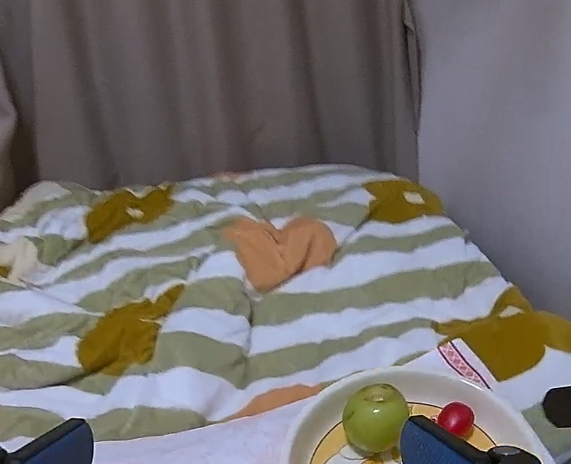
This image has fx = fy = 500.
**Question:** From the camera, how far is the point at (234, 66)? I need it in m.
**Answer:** 1.33 m

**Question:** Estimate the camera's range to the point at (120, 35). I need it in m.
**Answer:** 1.21 m

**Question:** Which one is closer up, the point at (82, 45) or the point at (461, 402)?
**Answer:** the point at (461, 402)

